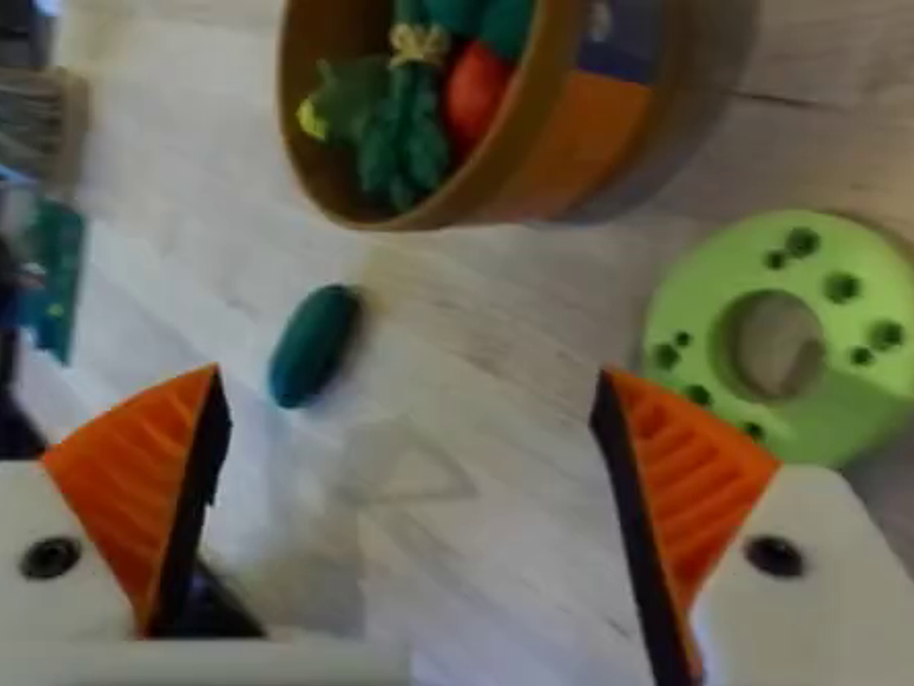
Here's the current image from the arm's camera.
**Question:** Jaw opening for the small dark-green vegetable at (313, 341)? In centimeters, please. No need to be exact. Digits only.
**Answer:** 4

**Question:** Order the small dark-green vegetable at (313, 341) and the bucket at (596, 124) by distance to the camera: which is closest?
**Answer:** bucket

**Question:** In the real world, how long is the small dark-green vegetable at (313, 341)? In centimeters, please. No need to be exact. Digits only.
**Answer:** 8

